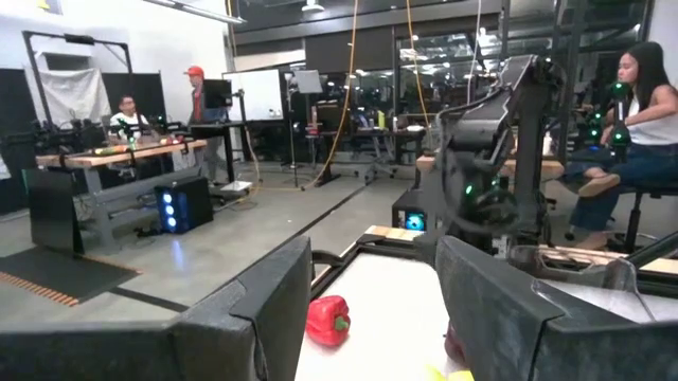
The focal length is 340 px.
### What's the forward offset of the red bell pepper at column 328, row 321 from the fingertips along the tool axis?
32.6 centimetres.

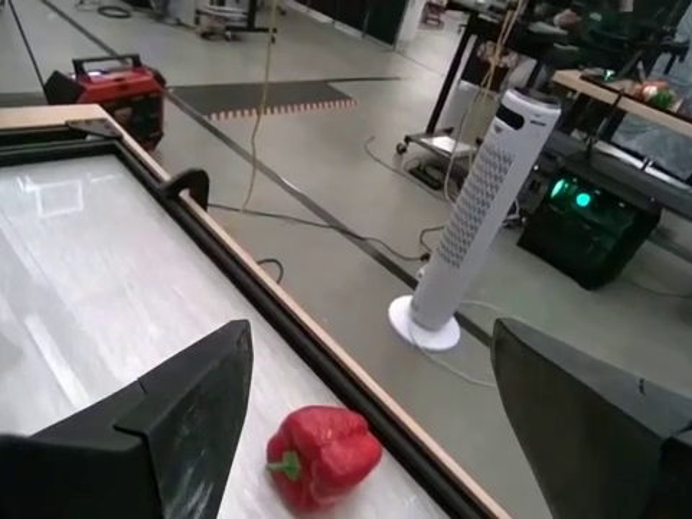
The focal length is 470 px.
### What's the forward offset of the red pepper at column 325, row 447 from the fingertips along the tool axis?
17.1 centimetres.

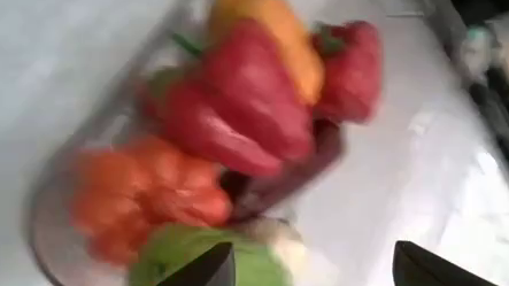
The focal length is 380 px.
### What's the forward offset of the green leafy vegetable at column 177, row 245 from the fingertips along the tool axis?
5.7 centimetres.

